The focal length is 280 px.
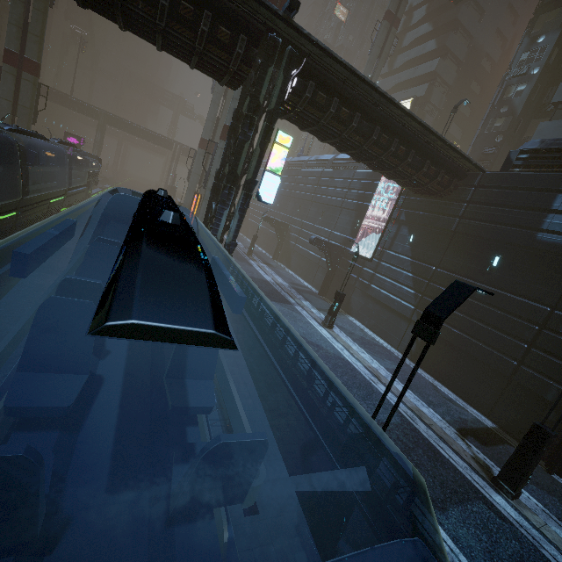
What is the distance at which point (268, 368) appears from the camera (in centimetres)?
1095

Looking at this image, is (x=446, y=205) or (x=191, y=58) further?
(x=446, y=205)

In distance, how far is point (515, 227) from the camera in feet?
47.3

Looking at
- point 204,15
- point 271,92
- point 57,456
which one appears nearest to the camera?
point 57,456

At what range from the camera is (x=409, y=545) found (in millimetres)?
909

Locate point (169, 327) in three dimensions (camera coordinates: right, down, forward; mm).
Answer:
(-469, 197, 1178)

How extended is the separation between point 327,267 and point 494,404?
15293mm

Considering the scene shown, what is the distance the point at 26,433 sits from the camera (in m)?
2.26

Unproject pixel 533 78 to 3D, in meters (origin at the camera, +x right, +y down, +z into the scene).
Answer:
(22.64, -18.15, 25.20)

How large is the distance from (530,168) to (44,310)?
2054cm

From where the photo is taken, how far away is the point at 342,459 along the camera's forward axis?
16.4 feet

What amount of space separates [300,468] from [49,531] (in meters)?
6.32

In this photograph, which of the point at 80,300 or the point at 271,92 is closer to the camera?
the point at 80,300

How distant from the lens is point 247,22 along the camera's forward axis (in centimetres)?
1012

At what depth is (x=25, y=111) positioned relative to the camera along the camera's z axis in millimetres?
23469

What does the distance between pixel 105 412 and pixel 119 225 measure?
14.1 feet

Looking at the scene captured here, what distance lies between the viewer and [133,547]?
1.96 m

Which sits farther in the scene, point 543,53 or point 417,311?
point 543,53

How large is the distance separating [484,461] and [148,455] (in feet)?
40.8

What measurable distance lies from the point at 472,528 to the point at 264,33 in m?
16.8

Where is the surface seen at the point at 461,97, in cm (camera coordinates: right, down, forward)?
(2486, -2535, 3872)

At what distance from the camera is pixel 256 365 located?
1084 centimetres

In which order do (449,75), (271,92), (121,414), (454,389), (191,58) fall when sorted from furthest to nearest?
(449,75)
(454,389)
(271,92)
(191,58)
(121,414)
